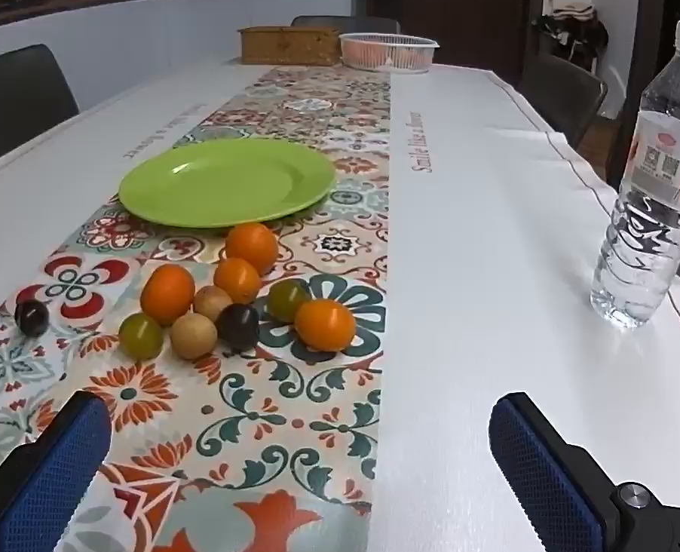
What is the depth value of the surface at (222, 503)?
195 mm.
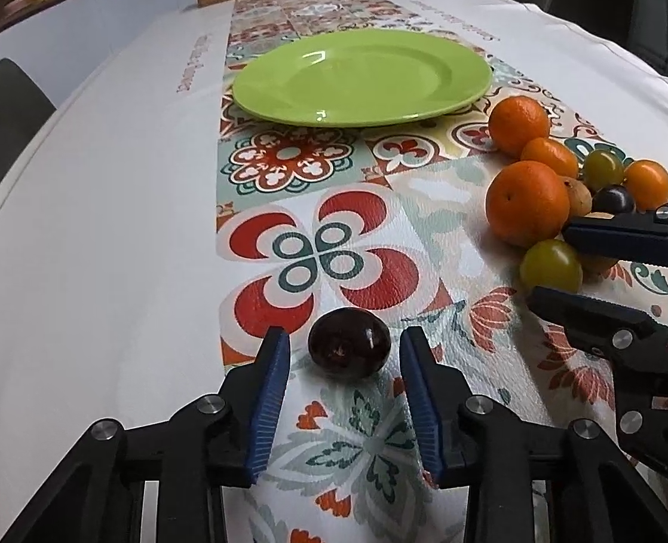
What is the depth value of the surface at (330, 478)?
114 mm.
